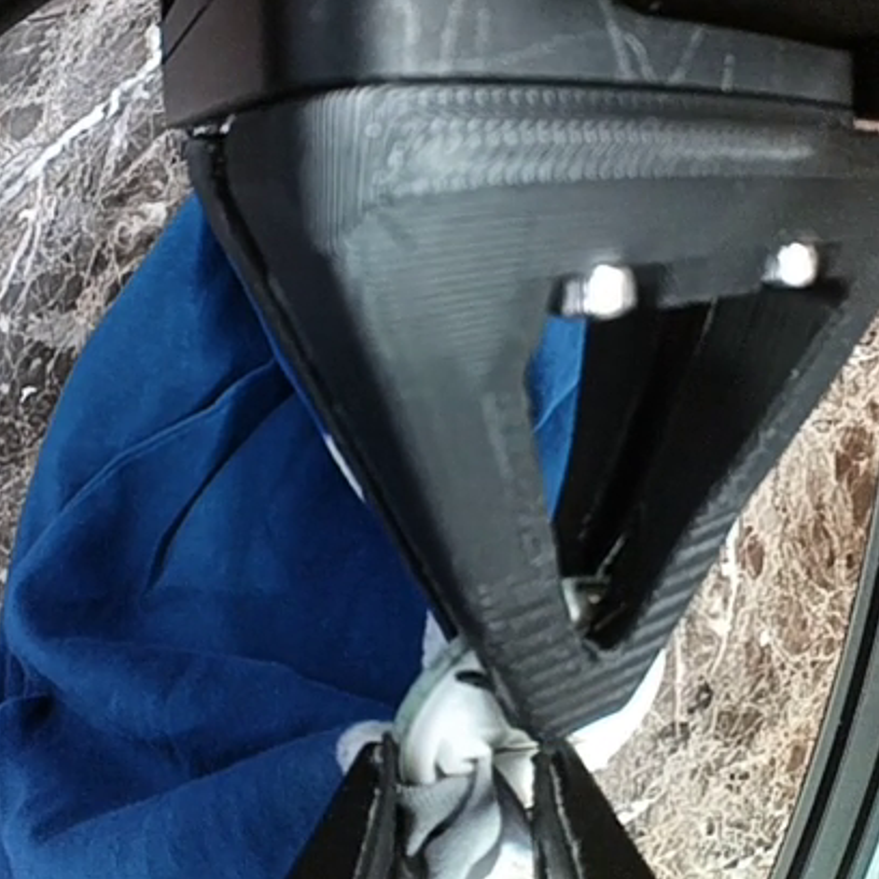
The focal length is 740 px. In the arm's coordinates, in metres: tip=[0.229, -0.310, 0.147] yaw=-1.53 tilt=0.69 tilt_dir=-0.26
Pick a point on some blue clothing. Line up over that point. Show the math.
Blue clothing: at (214, 610)
Spot straight below the gripper: (469, 769)
Gap right in the image ≈ -0.043 m
Gap up in the image ≈ 0.015 m
Image right, in the arm's axes = (cos(yaw), sin(yaw)) = (cos(-1.53), sin(-1.53)) = (0.041, -0.999)
Image up, in the arm's axes = (-sin(yaw), cos(yaw)) = (0.999, 0.041)
Move = gap right × image right + gap up × image up = -0.043 × (0.041, -0.999) + 0.015 × (0.999, 0.041) = (0.013, 0.044) m
Target = tip + move = (0.229, -0.310) + (0.013, 0.044) = (0.242, -0.266) m
Distance to move = √(0.013² + 0.044²) = 0.046 m
Lined up to begin with (within 0.02 m)? 0.046 ≥ 0.02, so no
